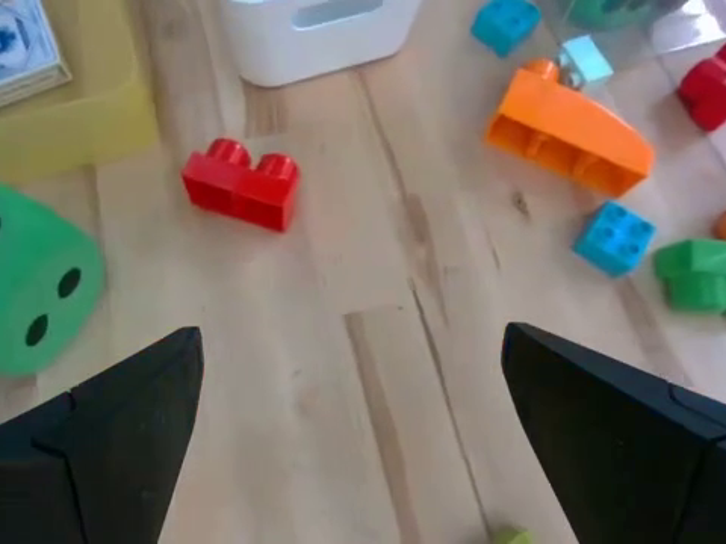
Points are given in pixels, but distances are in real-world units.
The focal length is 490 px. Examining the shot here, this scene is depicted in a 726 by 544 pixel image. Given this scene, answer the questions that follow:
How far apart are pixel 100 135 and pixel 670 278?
345 mm

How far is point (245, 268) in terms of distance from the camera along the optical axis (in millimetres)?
291

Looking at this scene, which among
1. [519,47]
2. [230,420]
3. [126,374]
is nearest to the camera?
[126,374]

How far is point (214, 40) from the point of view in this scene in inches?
13.35

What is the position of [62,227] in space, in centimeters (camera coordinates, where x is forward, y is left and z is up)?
(22.6, 14.6, 2.2)

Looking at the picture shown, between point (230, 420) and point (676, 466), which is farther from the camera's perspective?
point (230, 420)

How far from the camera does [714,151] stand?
1.141 feet

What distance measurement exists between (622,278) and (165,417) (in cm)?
30.0

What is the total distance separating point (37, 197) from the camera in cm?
29.1

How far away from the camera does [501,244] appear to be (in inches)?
12.31

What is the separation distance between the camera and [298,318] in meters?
0.286

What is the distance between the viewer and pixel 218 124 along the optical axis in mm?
319

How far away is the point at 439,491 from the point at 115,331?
20.0 centimetres

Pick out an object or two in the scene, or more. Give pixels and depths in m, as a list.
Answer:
- red two-stud brick (241, 183): 0.272 m

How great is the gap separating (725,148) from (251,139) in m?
0.316

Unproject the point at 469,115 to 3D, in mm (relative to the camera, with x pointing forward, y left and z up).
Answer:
(339, -71, 105)

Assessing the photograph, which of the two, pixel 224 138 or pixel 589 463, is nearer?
pixel 589 463

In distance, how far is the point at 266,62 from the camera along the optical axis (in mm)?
300
